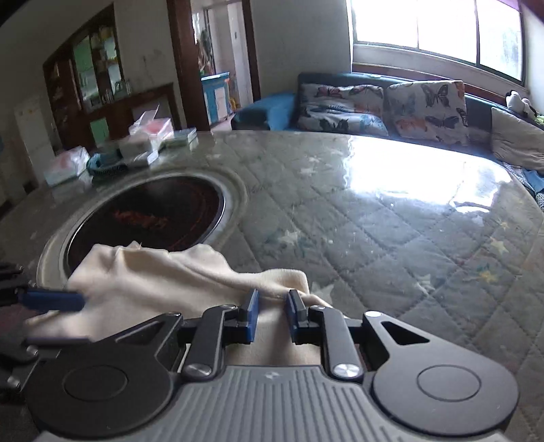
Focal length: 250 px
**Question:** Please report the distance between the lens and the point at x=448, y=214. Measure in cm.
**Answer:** 25

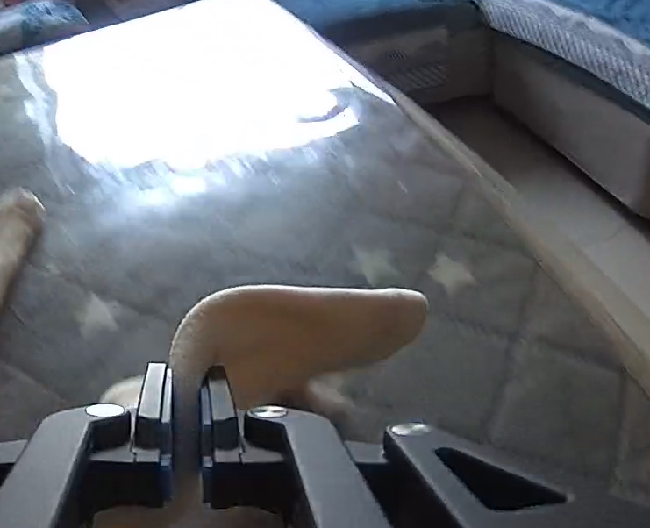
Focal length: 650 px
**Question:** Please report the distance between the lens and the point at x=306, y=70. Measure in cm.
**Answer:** 49

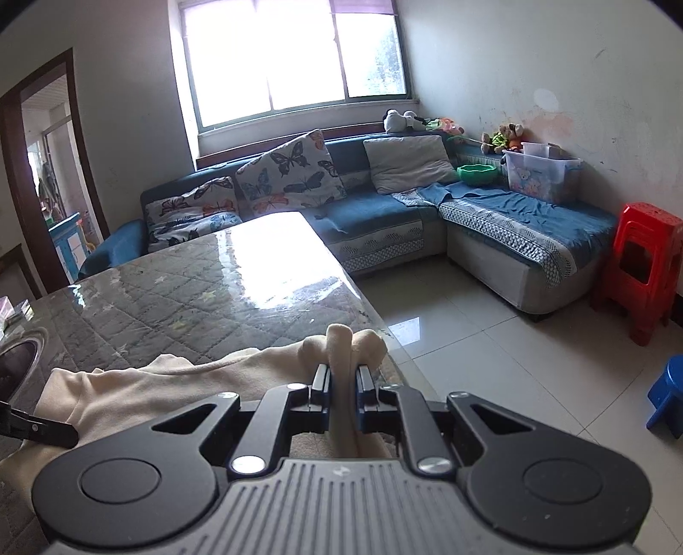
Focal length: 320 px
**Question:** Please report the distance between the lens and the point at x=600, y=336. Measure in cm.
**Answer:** 103

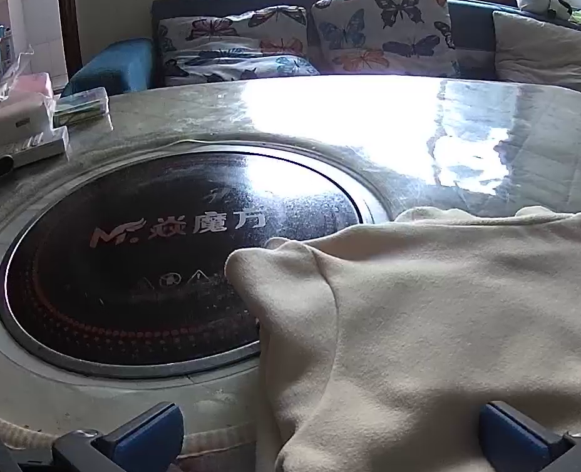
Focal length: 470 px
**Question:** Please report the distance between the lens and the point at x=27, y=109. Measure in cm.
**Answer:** 40

